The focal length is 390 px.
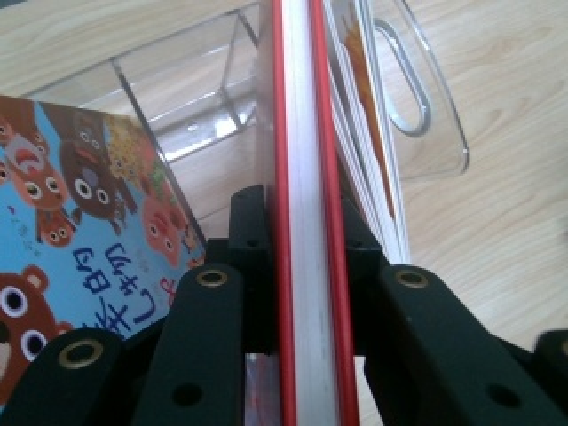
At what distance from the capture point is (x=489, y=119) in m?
0.412

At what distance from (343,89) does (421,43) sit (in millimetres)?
49

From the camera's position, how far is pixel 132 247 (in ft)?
0.728

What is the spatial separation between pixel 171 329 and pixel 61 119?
19.5 cm

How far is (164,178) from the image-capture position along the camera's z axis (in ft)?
1.022

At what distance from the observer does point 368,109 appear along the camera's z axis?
23.1cm

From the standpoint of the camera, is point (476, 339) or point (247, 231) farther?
point (247, 231)

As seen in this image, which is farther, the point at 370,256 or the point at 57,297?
the point at 57,297

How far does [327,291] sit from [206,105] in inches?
11.62

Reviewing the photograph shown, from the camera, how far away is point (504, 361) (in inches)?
2.26

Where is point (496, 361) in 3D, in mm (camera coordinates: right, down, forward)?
(30, 21, 57)

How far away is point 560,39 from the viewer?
0.437 metres

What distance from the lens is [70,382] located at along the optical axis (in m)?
0.052

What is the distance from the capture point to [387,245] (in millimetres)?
230

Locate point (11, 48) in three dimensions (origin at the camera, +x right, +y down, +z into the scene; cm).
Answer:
(-22.9, -13.8, 30.2)

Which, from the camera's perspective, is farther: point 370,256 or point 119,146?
point 119,146

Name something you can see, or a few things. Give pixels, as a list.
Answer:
- clear plastic book rack [412, 98]

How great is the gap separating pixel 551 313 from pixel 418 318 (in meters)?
0.444
